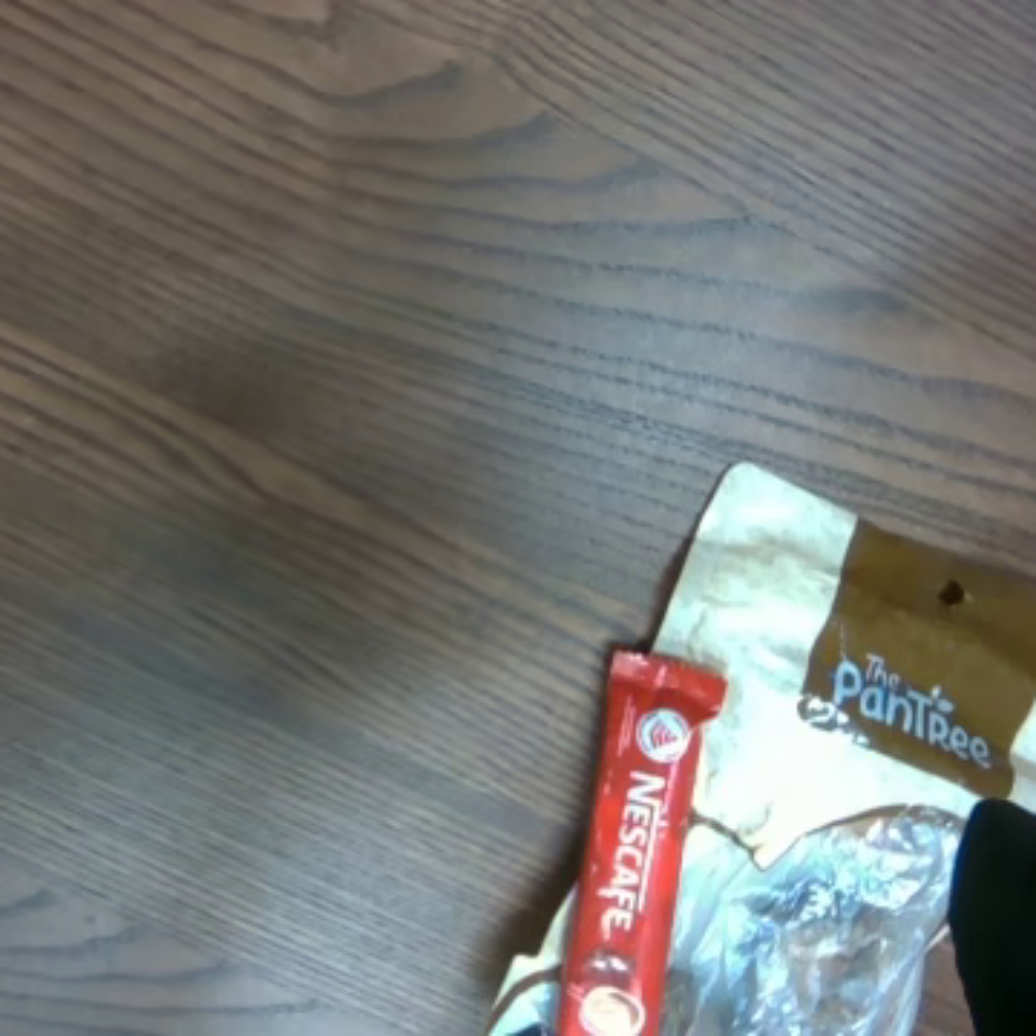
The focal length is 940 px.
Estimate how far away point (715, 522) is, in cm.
28.4
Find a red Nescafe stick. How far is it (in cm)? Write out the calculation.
Pixel: (666, 694)
Opposite edges: (589, 842), (680, 856)
Size in pixels = √((680 − 589)² + (856 − 842)²) = 92 px
Real size ≈ 2.7 cm
Distance from the camera = focal length × real size ÷ size in pixels = 940 × 2.7 ÷ 92 = 27.6 cm
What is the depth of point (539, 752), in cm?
29.6
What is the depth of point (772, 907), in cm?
29.0
